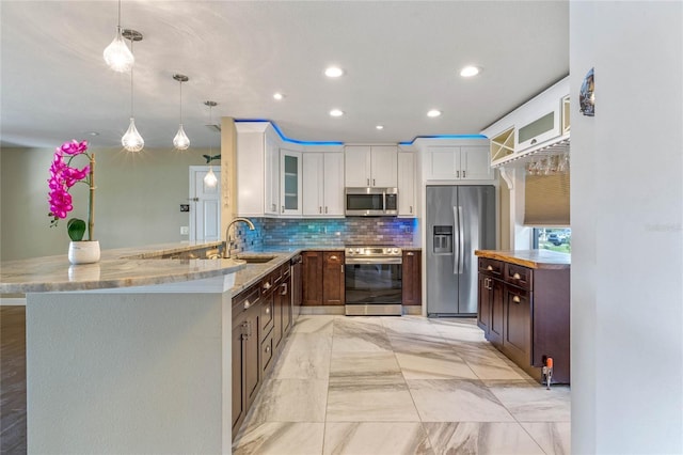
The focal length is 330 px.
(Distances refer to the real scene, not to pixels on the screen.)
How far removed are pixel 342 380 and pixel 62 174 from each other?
216 centimetres

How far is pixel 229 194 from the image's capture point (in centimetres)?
371

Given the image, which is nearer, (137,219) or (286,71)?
(286,71)

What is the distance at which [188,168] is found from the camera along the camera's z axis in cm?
520

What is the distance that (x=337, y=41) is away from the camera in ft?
6.94

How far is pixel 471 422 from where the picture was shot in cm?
201

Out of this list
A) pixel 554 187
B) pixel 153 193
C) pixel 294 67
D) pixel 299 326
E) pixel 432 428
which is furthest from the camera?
pixel 153 193

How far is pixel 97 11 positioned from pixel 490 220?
167 inches

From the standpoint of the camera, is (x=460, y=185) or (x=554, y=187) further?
(x=460, y=185)

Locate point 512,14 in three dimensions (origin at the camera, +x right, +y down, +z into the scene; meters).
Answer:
(0.96, -1.19, 1.86)

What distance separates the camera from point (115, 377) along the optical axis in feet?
4.67

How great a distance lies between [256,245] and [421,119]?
2.64m

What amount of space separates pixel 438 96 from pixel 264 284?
2.24 metres

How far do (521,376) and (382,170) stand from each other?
3.04m

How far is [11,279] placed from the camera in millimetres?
1002

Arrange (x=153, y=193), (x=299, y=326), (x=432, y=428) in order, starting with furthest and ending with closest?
(x=153, y=193), (x=299, y=326), (x=432, y=428)

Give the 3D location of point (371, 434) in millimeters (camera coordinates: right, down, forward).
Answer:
(174, 1180, 1902)

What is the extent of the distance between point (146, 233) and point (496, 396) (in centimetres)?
519

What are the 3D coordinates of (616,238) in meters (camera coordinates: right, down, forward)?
(0.39, 0.02, 0.48)

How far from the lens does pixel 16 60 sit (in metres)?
2.38

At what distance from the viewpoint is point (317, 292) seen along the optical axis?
4469 millimetres

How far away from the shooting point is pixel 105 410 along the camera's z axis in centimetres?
144

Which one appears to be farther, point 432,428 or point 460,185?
point 460,185
